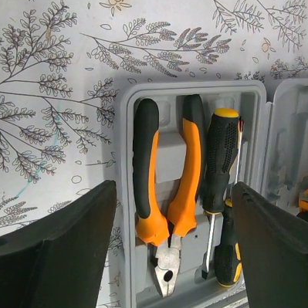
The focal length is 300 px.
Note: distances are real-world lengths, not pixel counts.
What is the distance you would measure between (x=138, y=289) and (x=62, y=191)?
0.101 meters

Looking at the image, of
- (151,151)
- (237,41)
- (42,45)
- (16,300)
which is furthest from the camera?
(237,41)

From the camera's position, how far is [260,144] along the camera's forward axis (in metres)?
0.241

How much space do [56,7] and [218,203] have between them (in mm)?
172

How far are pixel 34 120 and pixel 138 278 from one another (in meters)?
0.140

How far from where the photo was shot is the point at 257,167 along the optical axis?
24.9 centimetres

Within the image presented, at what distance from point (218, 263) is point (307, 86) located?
18.2cm

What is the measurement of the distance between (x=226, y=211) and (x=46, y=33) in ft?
0.608

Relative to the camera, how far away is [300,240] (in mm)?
75

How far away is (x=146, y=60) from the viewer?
0.201m

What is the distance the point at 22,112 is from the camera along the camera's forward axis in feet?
0.581

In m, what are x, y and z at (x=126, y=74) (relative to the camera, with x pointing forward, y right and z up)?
(0.198, -0.018, 0.052)

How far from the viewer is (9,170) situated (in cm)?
18.4

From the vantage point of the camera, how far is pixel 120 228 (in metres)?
0.214

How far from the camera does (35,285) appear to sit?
2.76 inches

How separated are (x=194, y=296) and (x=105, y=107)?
0.622ft

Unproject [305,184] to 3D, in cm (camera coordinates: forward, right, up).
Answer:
(30.2, 15.9, -3.3)

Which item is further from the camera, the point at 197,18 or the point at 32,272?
the point at 197,18

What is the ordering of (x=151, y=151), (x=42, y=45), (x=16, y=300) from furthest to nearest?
(x=151, y=151) > (x=42, y=45) > (x=16, y=300)

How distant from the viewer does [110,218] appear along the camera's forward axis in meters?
0.144

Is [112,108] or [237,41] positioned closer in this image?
[112,108]

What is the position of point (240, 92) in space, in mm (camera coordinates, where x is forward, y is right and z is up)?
(222, 66, 46)

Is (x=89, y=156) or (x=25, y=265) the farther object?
(x=89, y=156)
